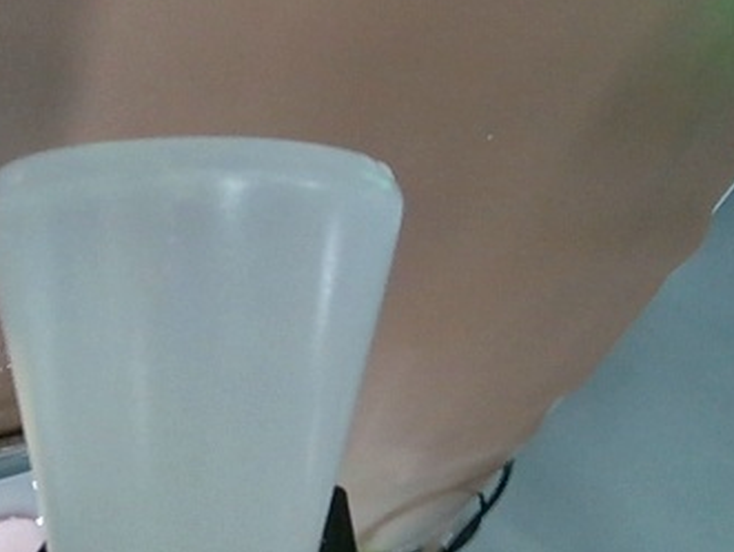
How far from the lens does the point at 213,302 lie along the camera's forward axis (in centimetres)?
11.3

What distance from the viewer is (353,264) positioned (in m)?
0.124

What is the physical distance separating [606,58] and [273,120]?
0.248 metres

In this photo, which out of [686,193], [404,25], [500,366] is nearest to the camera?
[404,25]

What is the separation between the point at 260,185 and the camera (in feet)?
0.370

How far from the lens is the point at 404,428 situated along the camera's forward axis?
2.845 feet

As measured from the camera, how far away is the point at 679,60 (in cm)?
62.6

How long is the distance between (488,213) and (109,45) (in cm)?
35.3

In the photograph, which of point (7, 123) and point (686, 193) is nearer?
point (7, 123)

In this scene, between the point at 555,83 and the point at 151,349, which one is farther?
the point at 555,83

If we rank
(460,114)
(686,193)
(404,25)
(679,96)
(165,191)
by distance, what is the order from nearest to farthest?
(165,191) → (404,25) → (460,114) → (679,96) → (686,193)

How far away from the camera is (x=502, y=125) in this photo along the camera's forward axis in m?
0.566

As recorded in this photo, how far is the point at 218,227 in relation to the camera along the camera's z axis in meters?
0.112

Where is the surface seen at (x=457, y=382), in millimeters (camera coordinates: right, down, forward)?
(84, 101, 851)

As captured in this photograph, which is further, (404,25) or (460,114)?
(460,114)

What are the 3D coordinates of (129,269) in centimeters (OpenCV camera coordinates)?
(-3.2, -0.1, 11.1)

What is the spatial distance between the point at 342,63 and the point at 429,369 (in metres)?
0.403

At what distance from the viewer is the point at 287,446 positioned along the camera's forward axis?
4.80 inches

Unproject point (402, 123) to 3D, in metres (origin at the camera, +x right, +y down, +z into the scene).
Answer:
(0.020, -0.091, 0.508)

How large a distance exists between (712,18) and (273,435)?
0.582 m

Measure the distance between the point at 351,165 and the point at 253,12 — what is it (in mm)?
290

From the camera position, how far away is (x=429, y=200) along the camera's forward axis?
1.918 feet

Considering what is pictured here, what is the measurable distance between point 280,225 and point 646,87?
1.859 feet
